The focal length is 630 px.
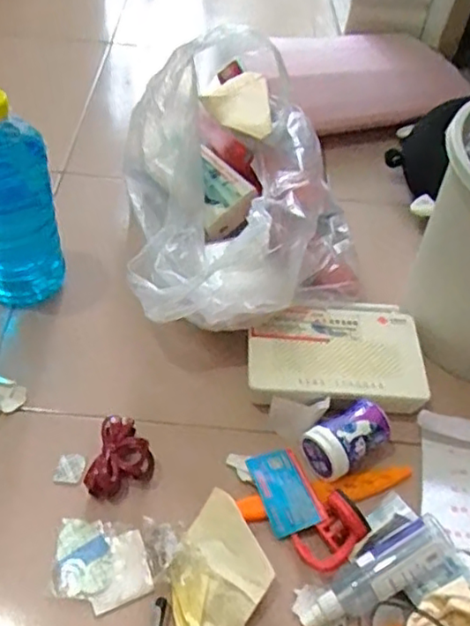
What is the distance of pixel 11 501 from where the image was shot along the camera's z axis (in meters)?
0.616

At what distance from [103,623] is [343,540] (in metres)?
0.222

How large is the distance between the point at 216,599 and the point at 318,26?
1187 millimetres

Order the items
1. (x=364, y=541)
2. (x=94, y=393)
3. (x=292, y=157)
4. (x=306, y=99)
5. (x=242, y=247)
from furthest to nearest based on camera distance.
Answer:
(x=306, y=99) → (x=292, y=157) → (x=94, y=393) → (x=242, y=247) → (x=364, y=541)

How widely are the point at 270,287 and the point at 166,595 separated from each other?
0.324 metres

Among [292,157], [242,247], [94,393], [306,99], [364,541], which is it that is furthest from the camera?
[306,99]

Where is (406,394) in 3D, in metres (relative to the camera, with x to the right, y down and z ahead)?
(0.180, 0.085, 0.675)

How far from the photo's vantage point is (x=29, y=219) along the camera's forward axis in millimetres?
687

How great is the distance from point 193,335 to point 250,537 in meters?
0.239

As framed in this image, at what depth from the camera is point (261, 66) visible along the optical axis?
981 mm

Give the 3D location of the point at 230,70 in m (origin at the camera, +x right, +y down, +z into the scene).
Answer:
(-0.007, -0.370, 0.944)

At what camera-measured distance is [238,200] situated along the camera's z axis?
814mm

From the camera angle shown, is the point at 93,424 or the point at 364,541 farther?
the point at 93,424

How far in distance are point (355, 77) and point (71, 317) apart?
61.1 cm

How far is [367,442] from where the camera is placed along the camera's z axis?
643 mm

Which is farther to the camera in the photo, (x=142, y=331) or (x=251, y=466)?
(x=142, y=331)

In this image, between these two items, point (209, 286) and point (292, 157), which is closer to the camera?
point (209, 286)

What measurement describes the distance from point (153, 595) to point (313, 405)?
23.7cm

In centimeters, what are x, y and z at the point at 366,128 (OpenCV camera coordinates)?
(21.2, -29.9, 101.0)

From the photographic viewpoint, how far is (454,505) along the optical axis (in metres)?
0.625

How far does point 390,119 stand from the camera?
1029mm

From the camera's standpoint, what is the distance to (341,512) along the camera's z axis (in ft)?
1.990

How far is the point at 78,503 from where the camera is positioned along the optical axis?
24.42 inches
